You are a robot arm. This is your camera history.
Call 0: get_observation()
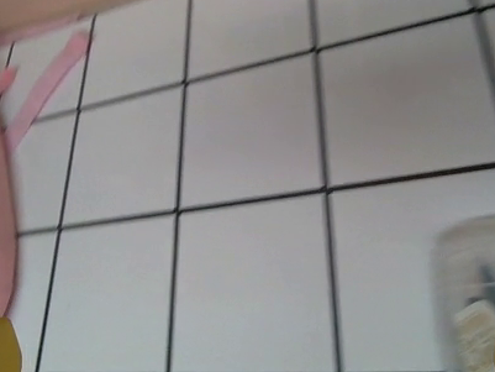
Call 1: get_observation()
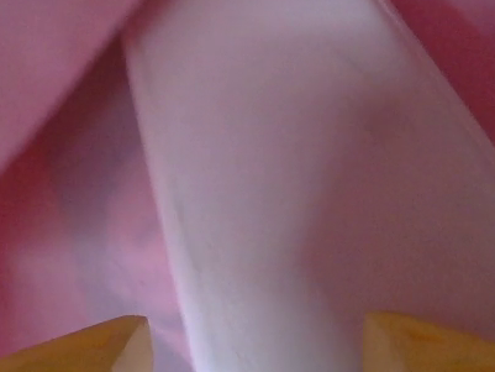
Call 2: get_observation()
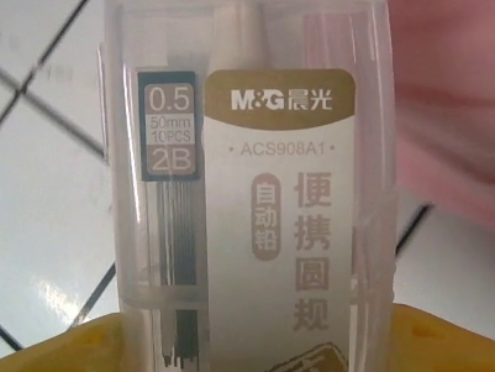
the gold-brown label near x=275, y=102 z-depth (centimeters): 6.8
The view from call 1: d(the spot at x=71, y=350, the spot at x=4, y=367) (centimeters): 1.0
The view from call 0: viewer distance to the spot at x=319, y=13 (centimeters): 33.2
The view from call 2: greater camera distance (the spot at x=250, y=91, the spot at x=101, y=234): spot at x=101, y=234
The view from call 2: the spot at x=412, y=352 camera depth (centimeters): 7.3
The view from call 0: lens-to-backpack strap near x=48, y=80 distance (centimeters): 42.1
